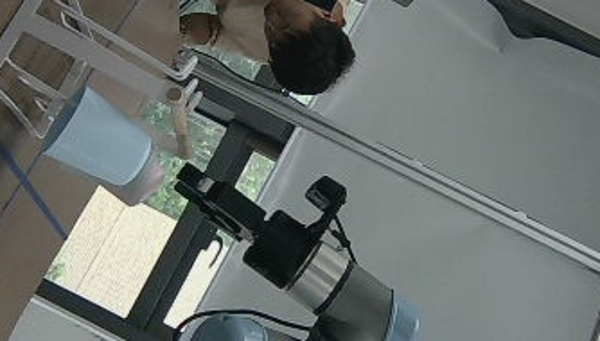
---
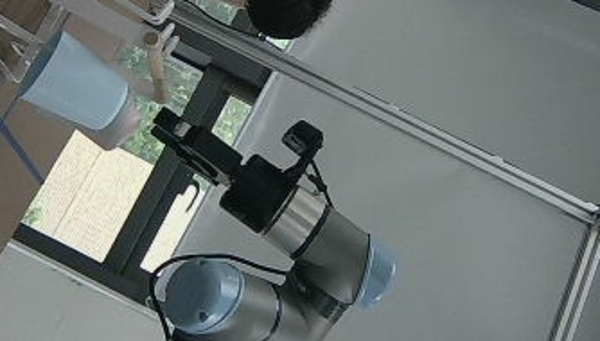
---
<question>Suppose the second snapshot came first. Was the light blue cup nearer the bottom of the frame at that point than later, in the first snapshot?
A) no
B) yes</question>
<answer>A) no</answer>
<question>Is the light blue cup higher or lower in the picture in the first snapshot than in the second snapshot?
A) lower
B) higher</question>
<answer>A) lower</answer>
